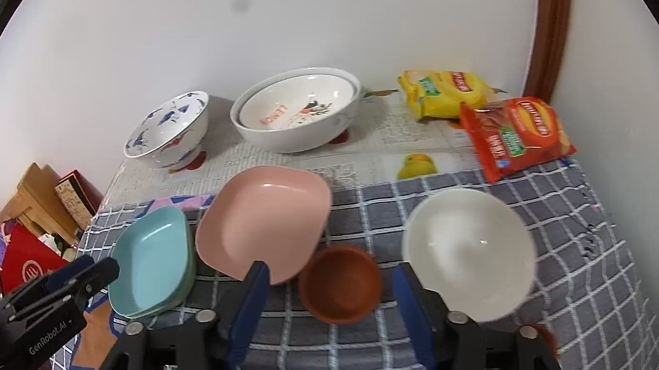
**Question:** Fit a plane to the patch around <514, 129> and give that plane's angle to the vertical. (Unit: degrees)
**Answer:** 68 degrees.

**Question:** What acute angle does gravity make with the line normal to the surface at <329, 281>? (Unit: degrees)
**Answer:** 31 degrees.

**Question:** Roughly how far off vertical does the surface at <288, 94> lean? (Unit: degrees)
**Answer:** 33 degrees.

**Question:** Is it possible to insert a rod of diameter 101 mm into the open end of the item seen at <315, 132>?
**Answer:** Yes.

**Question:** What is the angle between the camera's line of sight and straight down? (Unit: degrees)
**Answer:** 43 degrees.

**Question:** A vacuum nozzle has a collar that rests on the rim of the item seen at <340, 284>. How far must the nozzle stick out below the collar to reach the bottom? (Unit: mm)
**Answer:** 21 mm.

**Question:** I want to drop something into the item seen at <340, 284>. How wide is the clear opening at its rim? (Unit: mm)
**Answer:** 63 mm.

